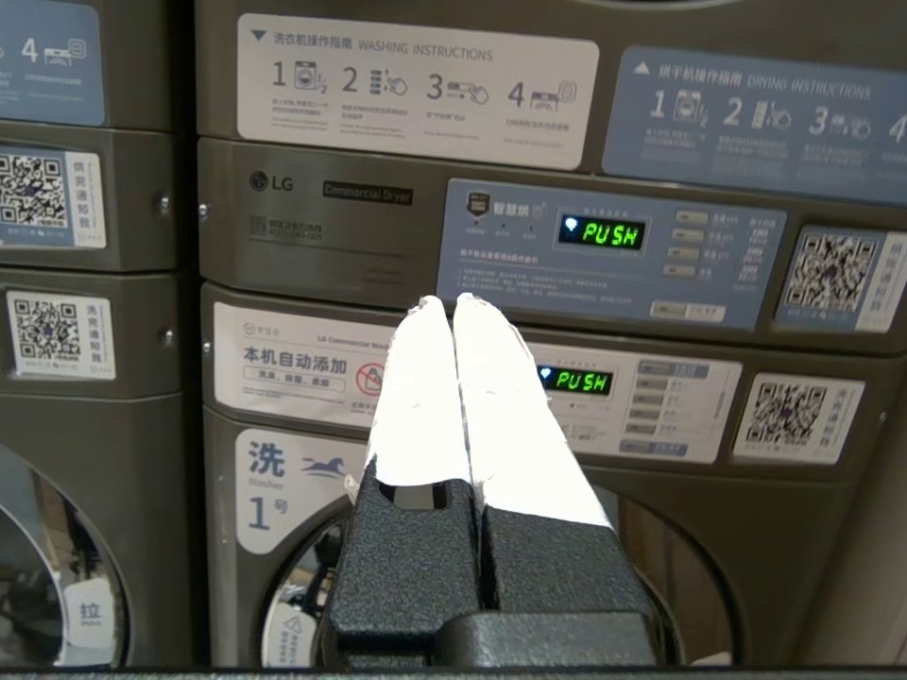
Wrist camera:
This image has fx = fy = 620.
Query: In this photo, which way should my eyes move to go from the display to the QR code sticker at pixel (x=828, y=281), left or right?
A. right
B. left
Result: A.
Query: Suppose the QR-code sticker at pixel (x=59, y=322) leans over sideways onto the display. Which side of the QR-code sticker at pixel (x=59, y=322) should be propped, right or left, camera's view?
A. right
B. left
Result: A.
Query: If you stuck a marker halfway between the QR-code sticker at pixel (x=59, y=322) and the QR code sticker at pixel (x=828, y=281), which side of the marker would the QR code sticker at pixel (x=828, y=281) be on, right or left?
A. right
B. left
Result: A.
